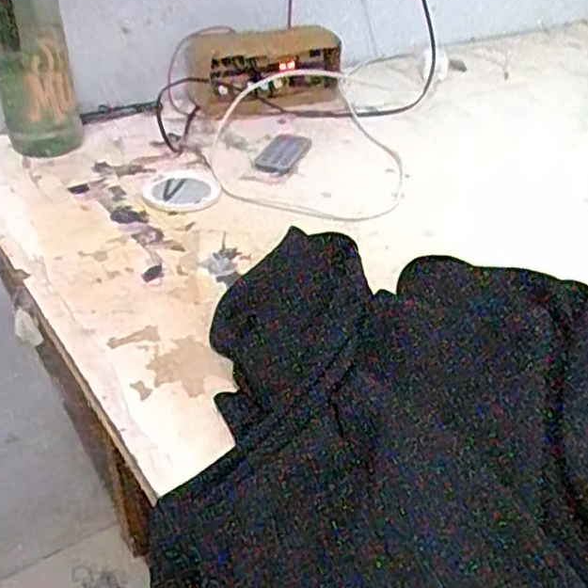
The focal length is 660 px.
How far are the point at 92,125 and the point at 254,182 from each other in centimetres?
24.0

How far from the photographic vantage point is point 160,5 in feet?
2.565

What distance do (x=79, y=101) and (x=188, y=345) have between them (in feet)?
1.284

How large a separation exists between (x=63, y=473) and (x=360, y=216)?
0.738m

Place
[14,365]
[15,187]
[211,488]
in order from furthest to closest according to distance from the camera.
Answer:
[14,365] > [15,187] > [211,488]

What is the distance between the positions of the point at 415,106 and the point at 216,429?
1.926ft

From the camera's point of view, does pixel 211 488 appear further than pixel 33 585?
No

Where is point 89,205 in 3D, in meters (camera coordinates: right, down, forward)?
(-0.192, -0.083, 0.618)

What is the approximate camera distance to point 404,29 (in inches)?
39.22

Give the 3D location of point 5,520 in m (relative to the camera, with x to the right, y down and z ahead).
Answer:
(-0.479, 0.376, 1.084)

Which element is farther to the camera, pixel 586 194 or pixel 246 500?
pixel 586 194

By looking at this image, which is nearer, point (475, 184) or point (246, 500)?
point (246, 500)

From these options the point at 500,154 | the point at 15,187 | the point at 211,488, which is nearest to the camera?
the point at 211,488

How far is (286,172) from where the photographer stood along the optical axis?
0.680m

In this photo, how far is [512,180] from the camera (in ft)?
2.268

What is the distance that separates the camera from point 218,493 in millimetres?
368

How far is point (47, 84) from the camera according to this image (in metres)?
0.693

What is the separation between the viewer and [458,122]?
2.686 ft

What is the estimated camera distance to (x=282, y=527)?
0.376 meters

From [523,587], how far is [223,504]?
17.5 centimetres

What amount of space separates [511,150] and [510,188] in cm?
9.5

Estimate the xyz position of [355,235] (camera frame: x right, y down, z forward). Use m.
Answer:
(0.055, -0.052, 0.592)

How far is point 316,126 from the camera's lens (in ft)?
2.582
